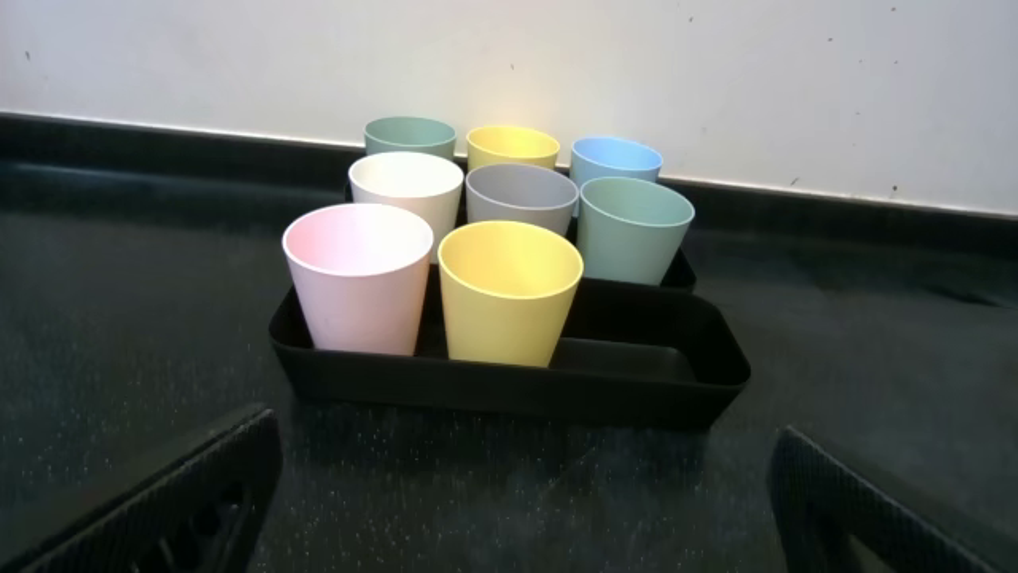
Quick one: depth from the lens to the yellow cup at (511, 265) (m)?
0.311 m
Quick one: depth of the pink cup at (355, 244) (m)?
0.302 m
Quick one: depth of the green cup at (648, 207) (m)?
0.393 m
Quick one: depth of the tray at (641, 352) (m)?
0.358 m
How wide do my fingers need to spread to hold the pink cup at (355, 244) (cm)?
6.7 cm
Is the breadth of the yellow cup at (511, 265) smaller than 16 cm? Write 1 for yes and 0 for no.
1
